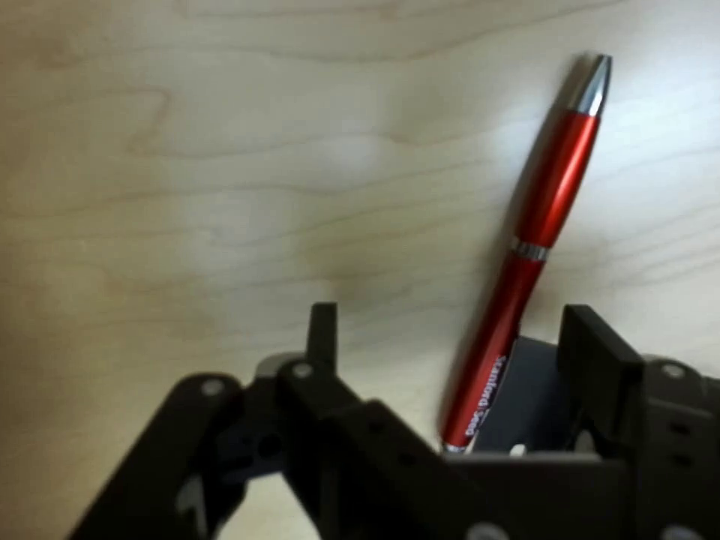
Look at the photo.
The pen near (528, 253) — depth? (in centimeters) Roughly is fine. 16 centimeters
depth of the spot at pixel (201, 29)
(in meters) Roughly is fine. 0.16 meters
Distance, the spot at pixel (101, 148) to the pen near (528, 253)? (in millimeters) 135 millimeters
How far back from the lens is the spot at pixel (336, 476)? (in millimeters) 99 millimeters
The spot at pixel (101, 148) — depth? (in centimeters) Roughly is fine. 17 centimeters
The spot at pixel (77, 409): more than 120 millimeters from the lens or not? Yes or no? yes
